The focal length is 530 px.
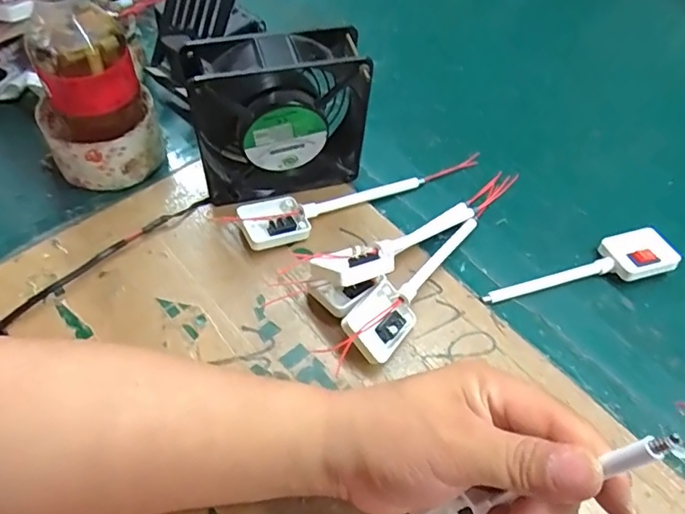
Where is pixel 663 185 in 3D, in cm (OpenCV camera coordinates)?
(28.0, -6.2, 46.3)

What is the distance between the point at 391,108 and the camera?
48.1cm

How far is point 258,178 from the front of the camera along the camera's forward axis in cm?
40.9

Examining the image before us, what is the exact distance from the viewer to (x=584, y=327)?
15.16 inches

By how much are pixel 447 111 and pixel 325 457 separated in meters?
0.359

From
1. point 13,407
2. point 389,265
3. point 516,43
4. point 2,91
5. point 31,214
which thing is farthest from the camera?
point 516,43

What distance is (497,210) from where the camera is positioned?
43.5 cm

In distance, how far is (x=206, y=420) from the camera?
253mm

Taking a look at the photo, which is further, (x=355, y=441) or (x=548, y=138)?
(x=548, y=138)

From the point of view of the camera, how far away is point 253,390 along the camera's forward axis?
10.45 inches

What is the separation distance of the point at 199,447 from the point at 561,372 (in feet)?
0.812

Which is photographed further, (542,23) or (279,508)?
(542,23)

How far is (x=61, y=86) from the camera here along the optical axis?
1.132ft

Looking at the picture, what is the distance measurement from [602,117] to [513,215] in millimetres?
172

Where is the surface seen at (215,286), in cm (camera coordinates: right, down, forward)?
(-9.2, 2.1, 38.3)

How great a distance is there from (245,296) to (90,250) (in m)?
0.119

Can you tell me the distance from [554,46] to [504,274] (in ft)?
1.211

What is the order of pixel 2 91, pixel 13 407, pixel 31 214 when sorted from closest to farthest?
1. pixel 13 407
2. pixel 31 214
3. pixel 2 91

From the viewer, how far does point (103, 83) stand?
0.347m

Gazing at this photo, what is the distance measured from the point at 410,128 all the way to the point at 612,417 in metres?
0.279

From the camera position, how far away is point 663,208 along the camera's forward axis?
44.7cm

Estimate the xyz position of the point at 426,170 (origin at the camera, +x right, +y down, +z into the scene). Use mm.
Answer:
(72, -74, 452)

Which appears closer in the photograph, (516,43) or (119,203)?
(119,203)
